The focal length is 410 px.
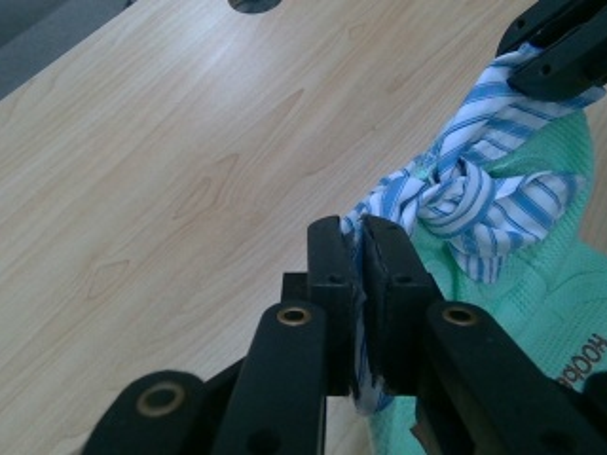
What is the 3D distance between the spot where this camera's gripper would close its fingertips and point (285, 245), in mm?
140

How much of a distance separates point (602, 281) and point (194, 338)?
22.5 centimetres

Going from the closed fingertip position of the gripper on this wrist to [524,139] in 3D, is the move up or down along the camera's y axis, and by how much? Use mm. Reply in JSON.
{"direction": "up", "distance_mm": 37}

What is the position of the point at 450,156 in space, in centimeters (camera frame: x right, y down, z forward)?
(4.1, -2.0, 11.4)

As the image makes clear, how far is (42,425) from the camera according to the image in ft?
0.715

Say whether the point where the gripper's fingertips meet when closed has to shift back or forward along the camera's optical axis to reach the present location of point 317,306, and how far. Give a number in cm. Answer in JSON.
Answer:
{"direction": "back", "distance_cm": 3.9}

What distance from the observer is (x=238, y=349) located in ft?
0.745

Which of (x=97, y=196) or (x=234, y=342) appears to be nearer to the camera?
(x=234, y=342)

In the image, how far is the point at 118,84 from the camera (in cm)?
32.0

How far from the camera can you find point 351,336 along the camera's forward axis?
8.0cm

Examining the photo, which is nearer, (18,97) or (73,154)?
(73,154)

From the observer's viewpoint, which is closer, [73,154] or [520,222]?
[520,222]

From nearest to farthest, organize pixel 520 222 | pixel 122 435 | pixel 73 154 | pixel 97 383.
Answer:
pixel 122 435
pixel 520 222
pixel 97 383
pixel 73 154

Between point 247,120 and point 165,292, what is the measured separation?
133 millimetres

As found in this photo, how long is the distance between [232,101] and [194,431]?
0.280 meters

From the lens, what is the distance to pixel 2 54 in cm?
110.5

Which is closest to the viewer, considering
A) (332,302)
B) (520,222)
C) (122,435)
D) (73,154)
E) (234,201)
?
(122,435)

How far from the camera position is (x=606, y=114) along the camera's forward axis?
276mm

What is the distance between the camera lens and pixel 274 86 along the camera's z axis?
30.8cm

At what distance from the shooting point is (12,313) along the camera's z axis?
0.246 metres

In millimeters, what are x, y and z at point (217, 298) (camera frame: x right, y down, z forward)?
(-50, 42, 241)

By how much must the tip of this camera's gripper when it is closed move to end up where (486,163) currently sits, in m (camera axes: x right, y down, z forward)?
(0.050, -0.029, 0.023)

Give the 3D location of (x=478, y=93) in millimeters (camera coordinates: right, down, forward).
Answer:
(57, -43, 131)

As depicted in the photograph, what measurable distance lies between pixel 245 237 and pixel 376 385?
18.0 centimetres

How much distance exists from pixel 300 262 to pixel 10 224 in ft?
0.638

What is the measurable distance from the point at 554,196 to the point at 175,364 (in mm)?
198

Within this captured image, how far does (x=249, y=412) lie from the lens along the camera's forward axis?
52 millimetres
